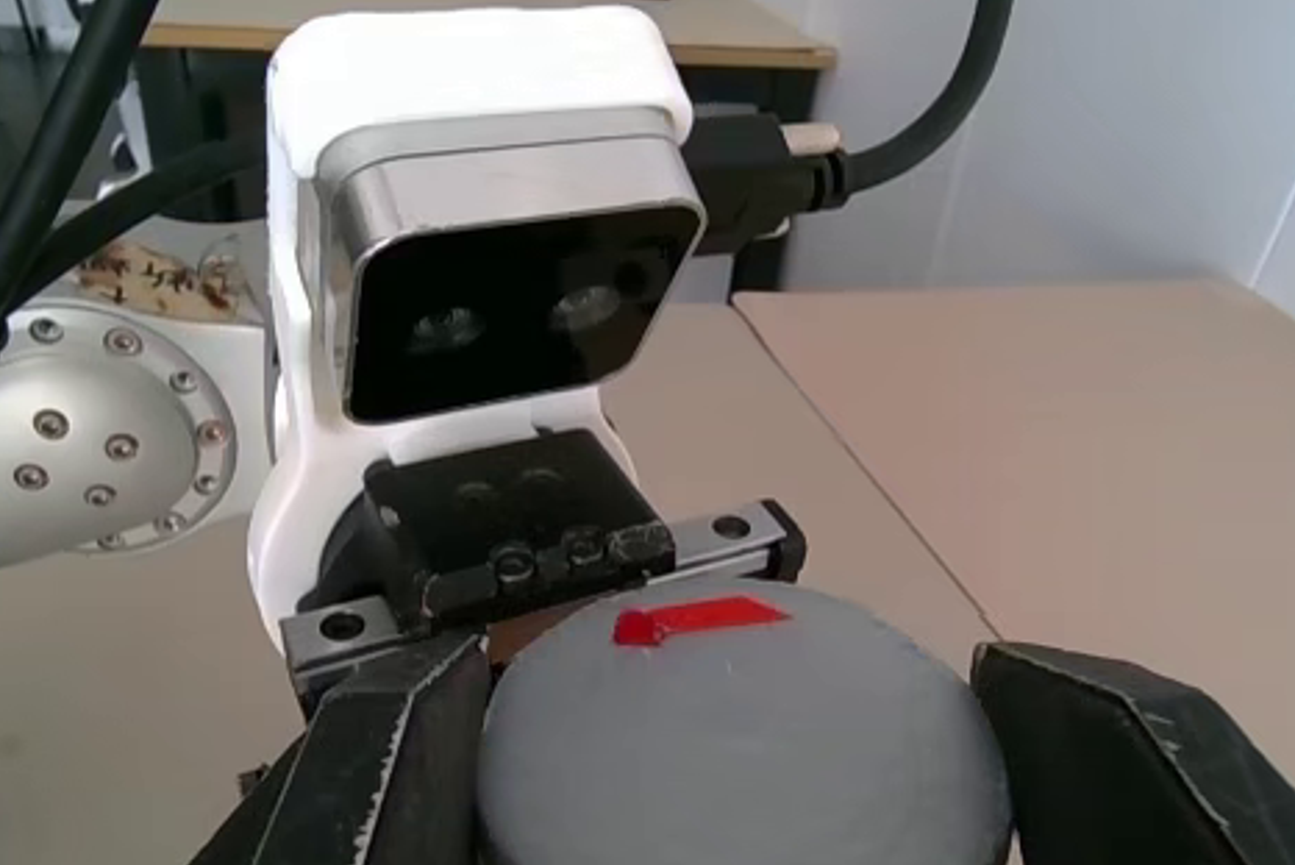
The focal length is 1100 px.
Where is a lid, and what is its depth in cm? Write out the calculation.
Pixel: (740, 763)
Edge pixels: (479, 794), (1009, 827)
Span in pixels = √((1009 - 479)² + (827 - 794)²) = 531 px
Physical span ≈ 4.3 cm
Distance = focal length · physical span / span in pixels = 1100 · 4.3 / 531 = 8.9 cm
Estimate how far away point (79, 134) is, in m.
0.13
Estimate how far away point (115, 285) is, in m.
0.20
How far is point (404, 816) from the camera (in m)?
0.07
